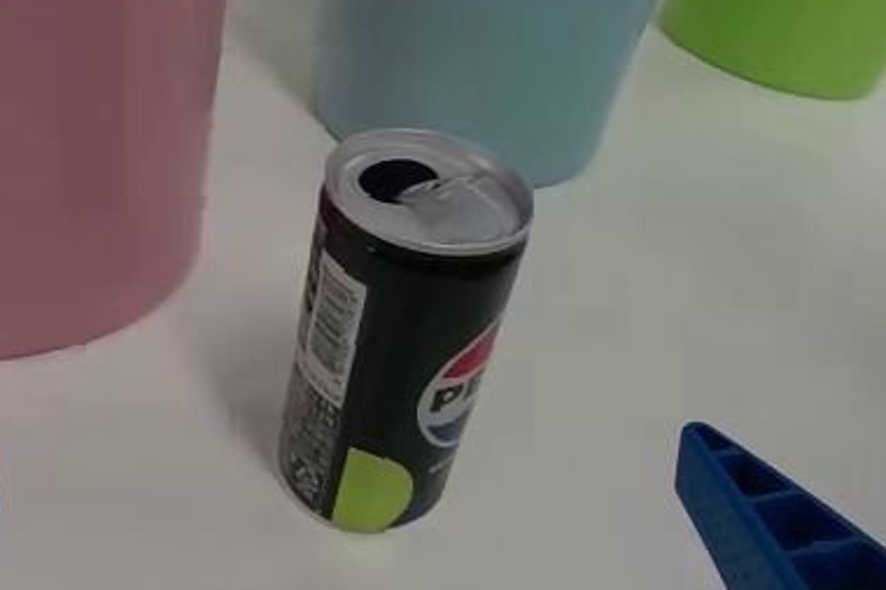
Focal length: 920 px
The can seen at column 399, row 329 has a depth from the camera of 0.22 m.
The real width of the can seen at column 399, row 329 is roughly 0.05 m.
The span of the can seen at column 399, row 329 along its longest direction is 0.11 m.
